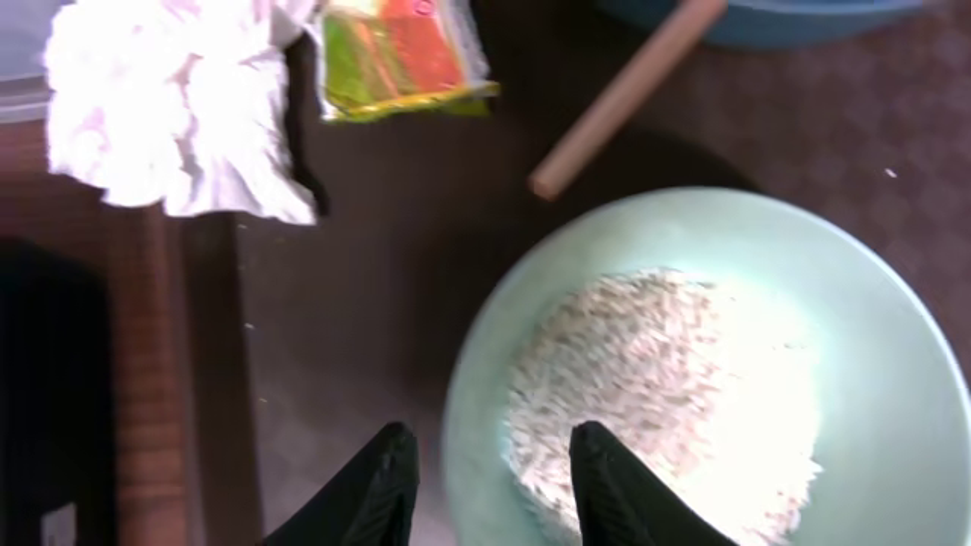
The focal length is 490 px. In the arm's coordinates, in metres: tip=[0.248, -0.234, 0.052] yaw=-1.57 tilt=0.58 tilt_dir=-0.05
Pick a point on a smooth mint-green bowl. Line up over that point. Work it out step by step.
Smooth mint-green bowl: pixel (722, 234)
Where the gripper would land: (479, 415)
Offset right in the picture ≈ 0.065 m
Offset up in the picture ≈ 0.050 m
Picture right, in the arm's axes = (cos(yaw), sin(yaw)) = (cos(-1.57), sin(-1.57)) = (0.001, -1.000)
Picture up, in the arm's axes = (-sin(yaw), cos(yaw)) = (1.000, 0.001)
Move = offset right × picture right + offset up × picture up = 0.065 × (0.001, -1.000) + 0.050 × (1.000, 0.001) = (0.050, -0.065) m
Target = tip + move = (0.248, -0.234) + (0.050, -0.065) = (0.298, -0.299) m
Length of the move = √(0.050² + (-0.065)²) = 0.082 m
Lined up before moving (within 0.02 m)? 0.082 ≥ 0.02, so no
